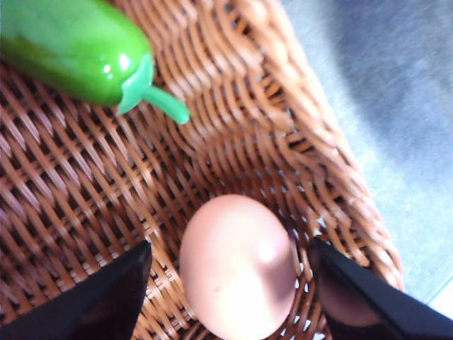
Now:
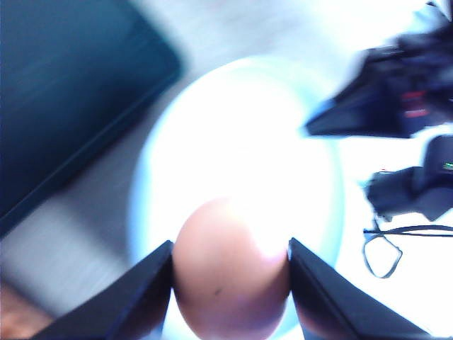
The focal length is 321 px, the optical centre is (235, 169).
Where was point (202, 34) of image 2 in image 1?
out of view
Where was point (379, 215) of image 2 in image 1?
out of view
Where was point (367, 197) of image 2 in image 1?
out of view
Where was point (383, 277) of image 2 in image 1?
out of view
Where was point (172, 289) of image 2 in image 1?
on the gripper
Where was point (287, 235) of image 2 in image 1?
moved
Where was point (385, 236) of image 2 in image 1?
out of view
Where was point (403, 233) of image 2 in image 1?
out of view
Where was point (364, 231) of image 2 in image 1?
out of view
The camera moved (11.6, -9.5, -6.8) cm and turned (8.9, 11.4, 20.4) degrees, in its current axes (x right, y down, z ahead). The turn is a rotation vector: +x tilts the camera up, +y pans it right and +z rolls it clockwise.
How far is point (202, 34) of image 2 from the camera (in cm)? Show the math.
In image 1: out of view, so can't triangulate
Depth by eye ≈ 37.5 cm
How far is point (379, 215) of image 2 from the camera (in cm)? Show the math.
In image 1: out of view, so can't triangulate
Depth by eye ≈ 45.2 cm
